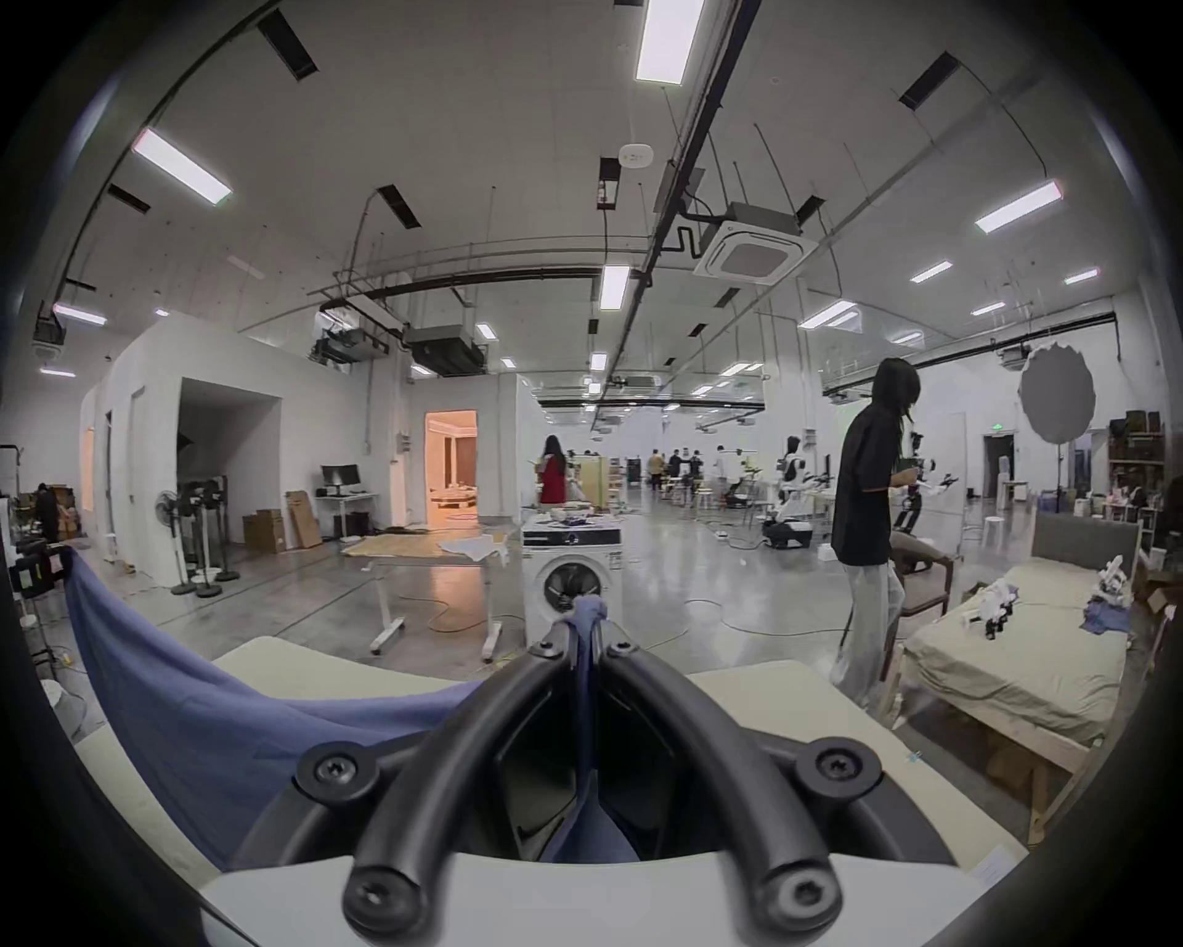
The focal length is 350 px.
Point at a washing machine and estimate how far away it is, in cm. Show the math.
Location: (569, 560)
Edges: (522, 580), (621, 576)
Apparent span = √((621 − 522)² + (580 − 576)²) = 99 px
True span ≈ 59.2 cm
Distance from the camera = focal length × true span / apparent span = 350 × 59.2 / 99 = 209.3 cm
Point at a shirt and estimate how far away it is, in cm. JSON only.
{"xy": [860, 541], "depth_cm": 117.7}
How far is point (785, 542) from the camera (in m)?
4.351
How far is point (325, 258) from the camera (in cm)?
466.7
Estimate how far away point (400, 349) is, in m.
6.165
